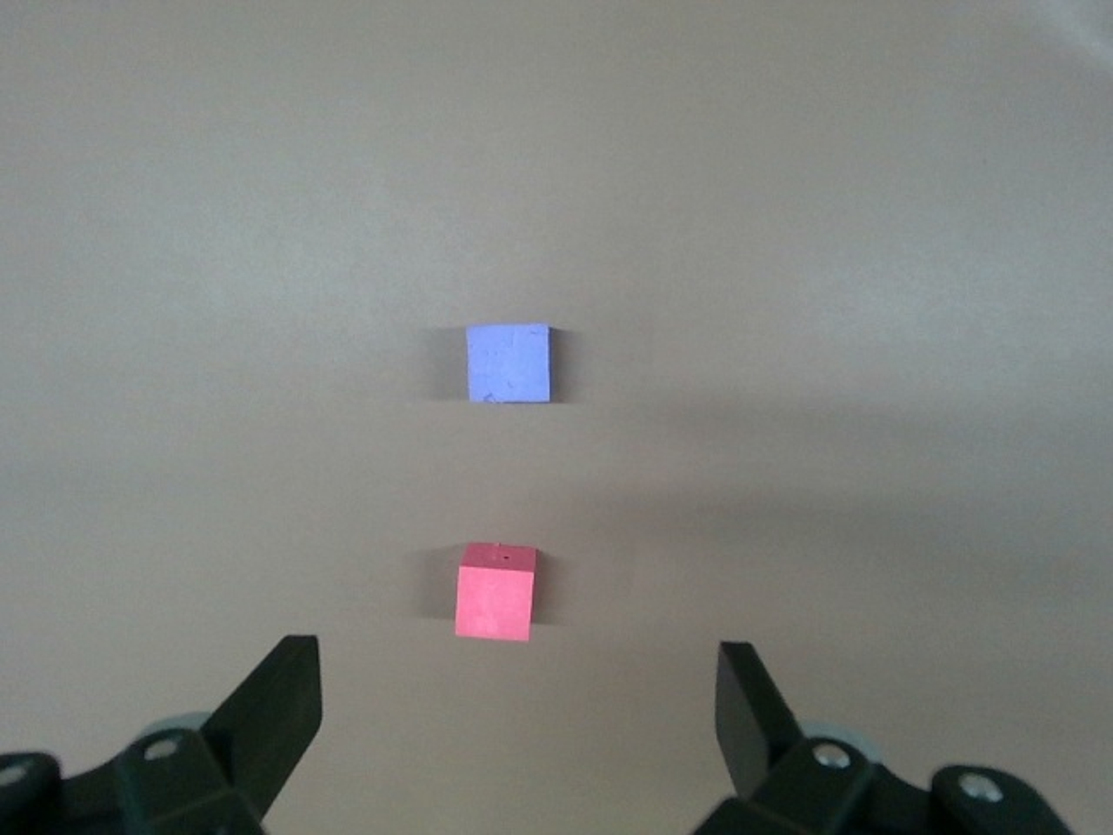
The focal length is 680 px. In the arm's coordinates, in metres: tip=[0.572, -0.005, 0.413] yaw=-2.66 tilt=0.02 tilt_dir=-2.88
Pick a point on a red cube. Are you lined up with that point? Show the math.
Red cube: at (496, 594)
Where the gripper would land: (541, 452)
Gap right in the image ≈ -0.037 m
Gap up in the image ≈ -0.106 m
Image right, in the arm's axes = (cos(yaw), sin(yaw)) = (cos(-2.66), sin(-2.66)) = (-0.886, -0.463)
Image up, in the arm's axes = (-sin(yaw), cos(yaw)) = (0.463, -0.886)
Move = gap right * image right + gap up * image up = -0.037 * (-0.886, -0.463) + (-0.106) * (0.463, -0.886) = (-0.016, 0.111) m
New position = tip + move = (0.572, -0.005) + (-0.016, 0.111) = (0.556, 0.106) m
Distance to move = sqrt((-0.016)^2 + 0.111^2) = 0.112 m
Lined up (within 0.02 m)? 0.112 >= 0.02, so no
